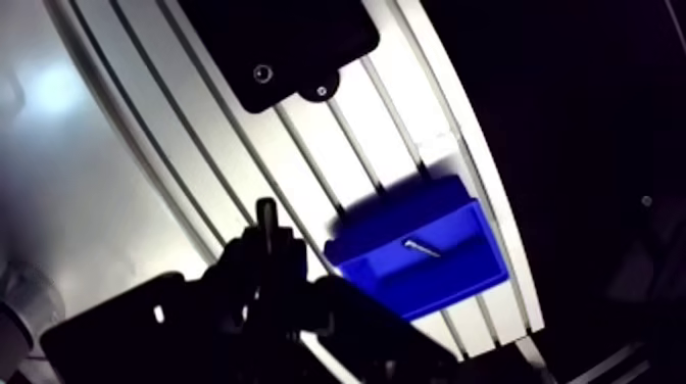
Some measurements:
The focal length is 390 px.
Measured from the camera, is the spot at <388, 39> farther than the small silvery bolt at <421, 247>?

no

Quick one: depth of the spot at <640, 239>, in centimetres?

101.3

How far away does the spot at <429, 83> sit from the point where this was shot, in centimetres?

36.4

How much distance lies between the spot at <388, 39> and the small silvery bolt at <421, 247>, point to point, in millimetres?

225

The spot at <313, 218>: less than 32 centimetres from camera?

no

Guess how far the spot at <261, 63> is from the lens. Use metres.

0.356

